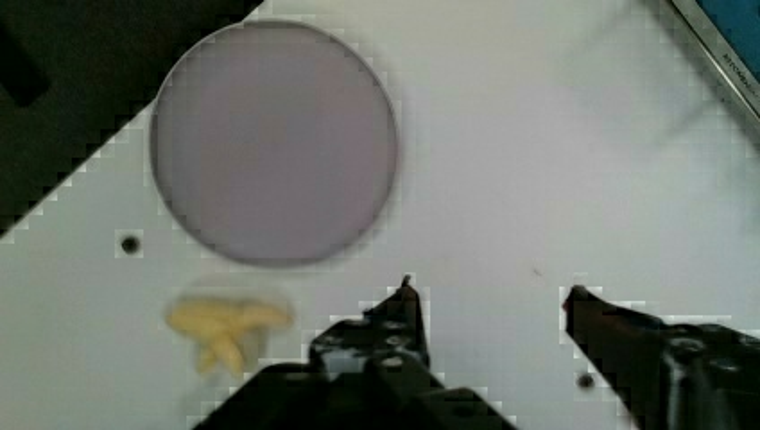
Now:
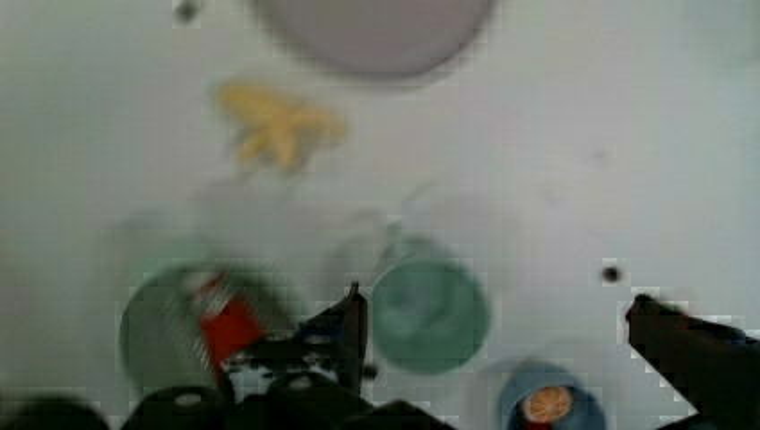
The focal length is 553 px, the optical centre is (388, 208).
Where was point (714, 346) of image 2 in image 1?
on the gripper
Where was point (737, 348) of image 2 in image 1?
on the gripper
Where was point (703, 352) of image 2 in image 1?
on the gripper
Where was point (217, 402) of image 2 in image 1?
on the gripper
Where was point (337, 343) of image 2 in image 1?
on the gripper
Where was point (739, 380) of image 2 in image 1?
on the gripper
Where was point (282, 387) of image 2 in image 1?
on the gripper
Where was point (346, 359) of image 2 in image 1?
on the gripper
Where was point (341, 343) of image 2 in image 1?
on the gripper
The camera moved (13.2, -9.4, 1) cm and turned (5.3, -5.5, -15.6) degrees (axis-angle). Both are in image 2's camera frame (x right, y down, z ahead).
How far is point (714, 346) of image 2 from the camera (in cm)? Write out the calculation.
Match in image 1: it moves with the camera, so can't triangulate
Depth ≈ 13.0 cm
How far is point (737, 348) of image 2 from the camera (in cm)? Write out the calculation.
Match in image 1: it moves with the camera, so can't triangulate
Depth ≈ 12.3 cm
